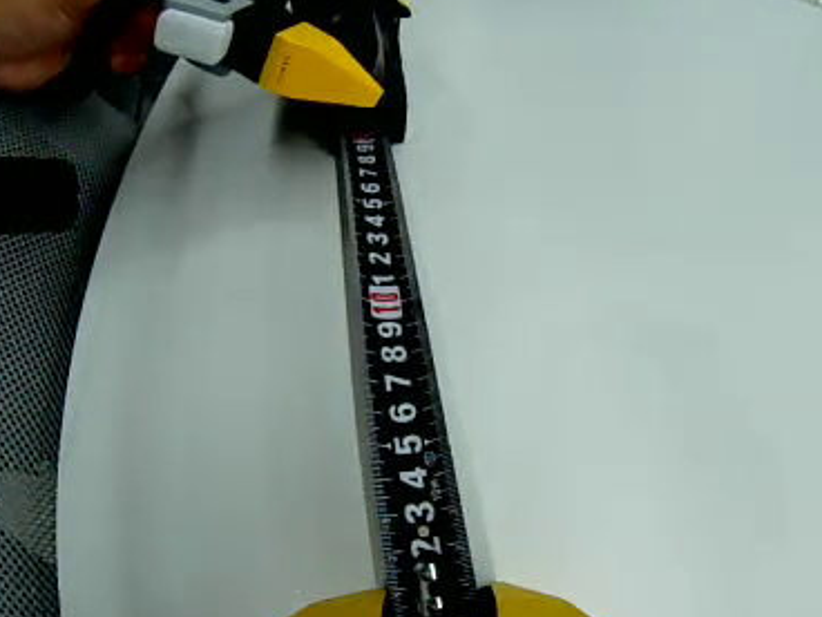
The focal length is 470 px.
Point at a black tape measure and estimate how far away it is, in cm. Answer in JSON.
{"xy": [412, 479], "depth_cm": 11.9}
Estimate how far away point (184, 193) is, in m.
0.202
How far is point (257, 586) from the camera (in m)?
0.127
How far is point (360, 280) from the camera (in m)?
0.154
